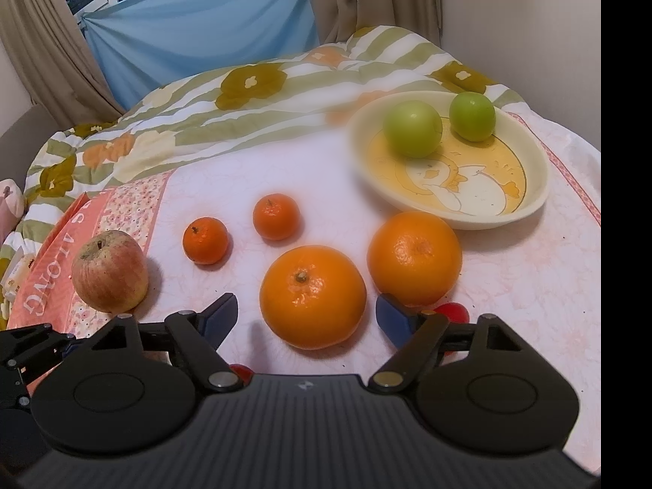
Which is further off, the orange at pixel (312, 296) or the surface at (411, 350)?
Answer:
Between the orange at pixel (312, 296) and the surface at (411, 350), the more distant from the lens is the orange at pixel (312, 296).
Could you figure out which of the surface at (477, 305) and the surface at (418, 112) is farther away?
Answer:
Given the surface at (477, 305) and the surface at (418, 112), the farther one from the lens is the surface at (418, 112).
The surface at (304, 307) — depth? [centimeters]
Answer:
The surface at (304, 307) is at a depth of 12.1 cm.
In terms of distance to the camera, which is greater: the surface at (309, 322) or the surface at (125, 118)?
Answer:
Of the surface at (309, 322) and the surface at (125, 118), the camera is farther from the surface at (125, 118).
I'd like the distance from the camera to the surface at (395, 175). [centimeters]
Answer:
The camera depth at the surface at (395, 175) is 23.3 cm.
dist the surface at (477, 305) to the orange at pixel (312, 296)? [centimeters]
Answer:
Going straight from the surface at (477, 305) to the orange at pixel (312, 296) covers 11.7 cm.
